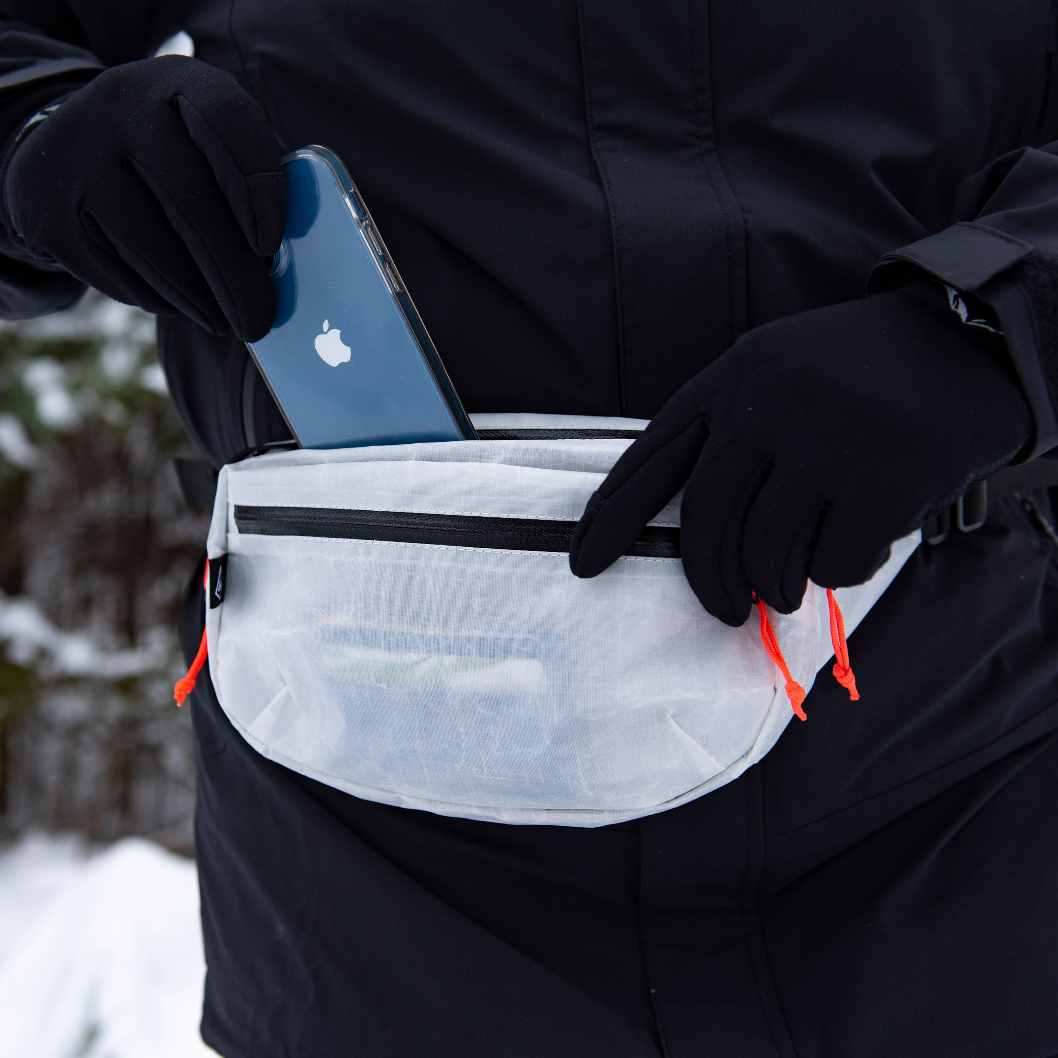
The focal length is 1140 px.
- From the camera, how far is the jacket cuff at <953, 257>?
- Around 15.6 in.
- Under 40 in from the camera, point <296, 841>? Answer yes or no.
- Yes.
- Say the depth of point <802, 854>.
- Around 18.8 in.
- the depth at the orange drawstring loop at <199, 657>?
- Around 20.3 in.
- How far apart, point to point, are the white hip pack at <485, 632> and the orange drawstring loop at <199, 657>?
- Around 6.0 in.
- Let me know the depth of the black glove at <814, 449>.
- Around 15.2 in.
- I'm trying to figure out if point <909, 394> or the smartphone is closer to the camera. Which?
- Point <909, 394>.
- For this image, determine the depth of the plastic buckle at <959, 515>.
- Around 18.8 in.
